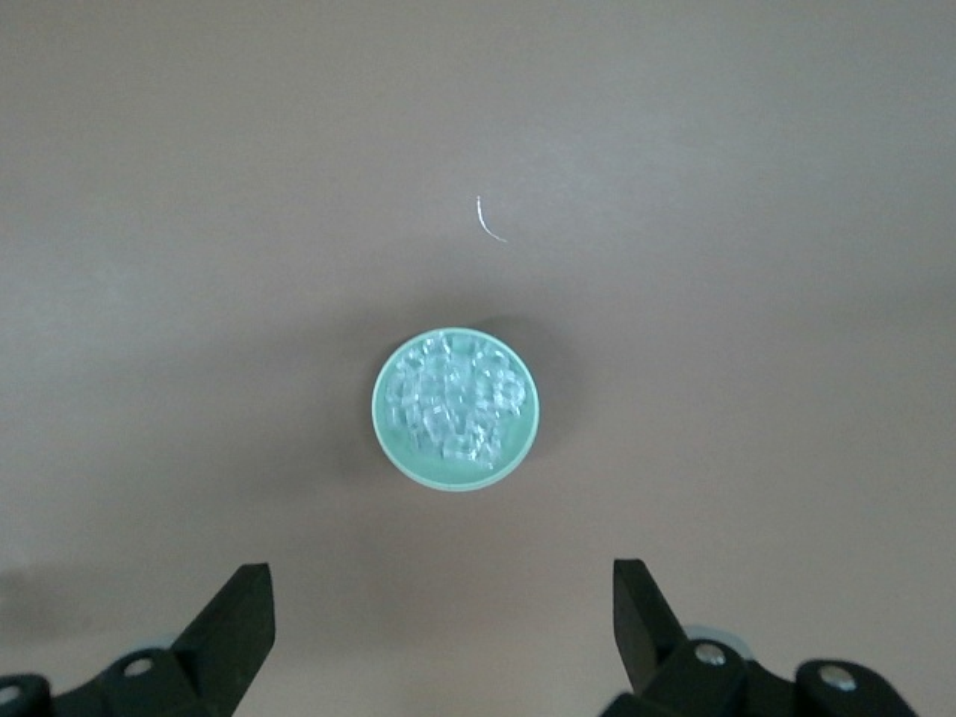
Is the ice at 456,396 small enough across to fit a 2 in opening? no
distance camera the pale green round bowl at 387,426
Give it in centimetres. 47.9 cm
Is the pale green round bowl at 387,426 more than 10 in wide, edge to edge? no
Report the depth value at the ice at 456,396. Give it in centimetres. 47.9 cm
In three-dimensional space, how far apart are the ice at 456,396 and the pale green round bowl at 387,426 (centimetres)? 6.2 cm
